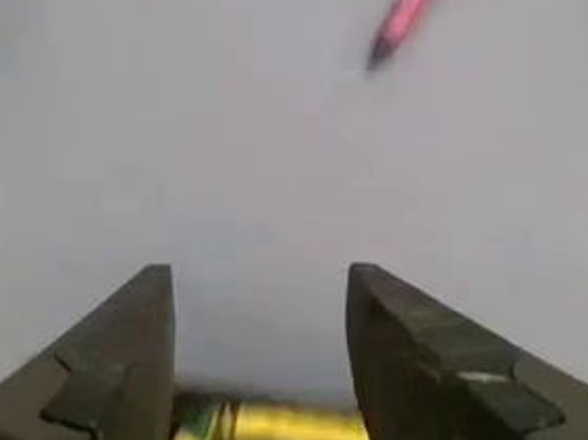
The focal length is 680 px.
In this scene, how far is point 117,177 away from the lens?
0.22 meters

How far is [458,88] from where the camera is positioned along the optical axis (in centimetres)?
24.7

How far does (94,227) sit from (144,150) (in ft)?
0.10

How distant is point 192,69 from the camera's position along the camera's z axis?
0.23 metres

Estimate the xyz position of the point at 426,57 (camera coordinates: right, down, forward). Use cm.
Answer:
(4.6, -5.8, 24.5)

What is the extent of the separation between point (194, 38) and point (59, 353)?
18.0 centimetres

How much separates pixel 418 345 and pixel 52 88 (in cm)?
18.0

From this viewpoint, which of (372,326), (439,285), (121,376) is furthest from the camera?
(439,285)

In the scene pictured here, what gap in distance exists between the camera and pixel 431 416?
3.22 inches

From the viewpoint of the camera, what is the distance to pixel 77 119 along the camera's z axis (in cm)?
22.3

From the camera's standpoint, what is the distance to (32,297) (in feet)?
0.71

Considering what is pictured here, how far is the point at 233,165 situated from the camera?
0.758ft

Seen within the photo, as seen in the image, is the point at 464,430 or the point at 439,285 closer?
the point at 464,430

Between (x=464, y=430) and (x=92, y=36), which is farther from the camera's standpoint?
(x=92, y=36)

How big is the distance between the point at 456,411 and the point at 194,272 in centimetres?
15.9

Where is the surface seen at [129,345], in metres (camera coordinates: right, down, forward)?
(-0.018, 0.014, 0.073)

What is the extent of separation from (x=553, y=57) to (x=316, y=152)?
0.09 m

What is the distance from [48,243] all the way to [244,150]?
0.241ft

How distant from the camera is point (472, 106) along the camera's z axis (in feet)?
0.81

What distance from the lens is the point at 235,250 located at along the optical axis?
0.23 metres

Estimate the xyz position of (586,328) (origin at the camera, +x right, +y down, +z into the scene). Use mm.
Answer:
(99, 37, 248)

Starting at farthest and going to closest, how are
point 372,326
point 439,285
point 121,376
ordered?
point 439,285 > point 372,326 > point 121,376

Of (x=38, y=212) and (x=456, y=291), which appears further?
(x=456, y=291)
